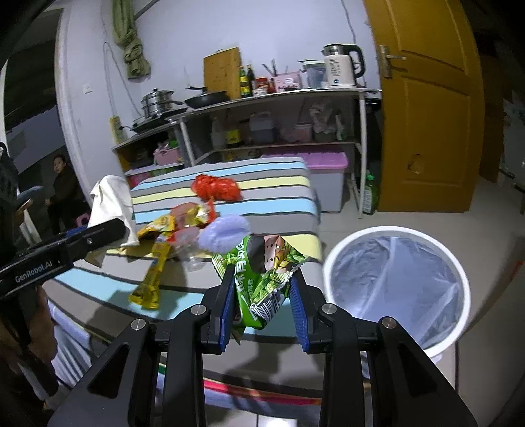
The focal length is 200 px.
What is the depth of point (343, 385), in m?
0.04
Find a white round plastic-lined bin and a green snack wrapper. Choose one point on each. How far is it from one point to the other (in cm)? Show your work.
White round plastic-lined bin: pixel (400, 273), depth ≈ 31.2 cm
Green snack wrapper: pixel (265, 261), depth ≈ 11.4 cm
Difference across the image ≈ 27.6 cm
Depth difference = 31.2 - 11.4 = 19.8 cm
Total distance = √(difference across the image² + depth difference²) = √(27.6² + 19.8²) = 34.0 cm
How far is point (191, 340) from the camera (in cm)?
5.7
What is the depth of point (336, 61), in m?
0.66
